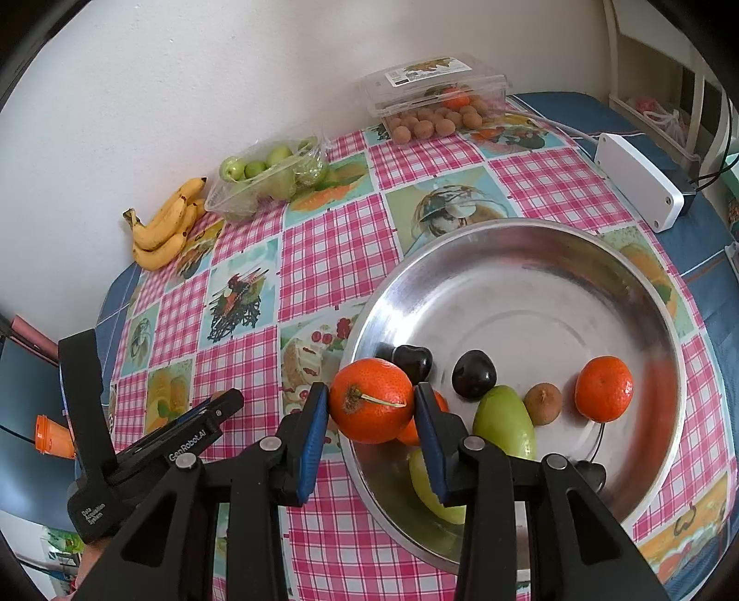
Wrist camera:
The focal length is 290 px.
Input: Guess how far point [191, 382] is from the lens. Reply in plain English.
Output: Somewhere near 269 mm.
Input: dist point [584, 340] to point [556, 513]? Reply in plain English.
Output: The distance is about 158 mm.
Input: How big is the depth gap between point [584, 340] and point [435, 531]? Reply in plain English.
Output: It's 30 mm farther away.
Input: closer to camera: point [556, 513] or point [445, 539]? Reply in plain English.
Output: Going with point [556, 513].
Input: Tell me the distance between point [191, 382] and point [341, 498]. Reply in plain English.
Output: Roughly 213 mm.
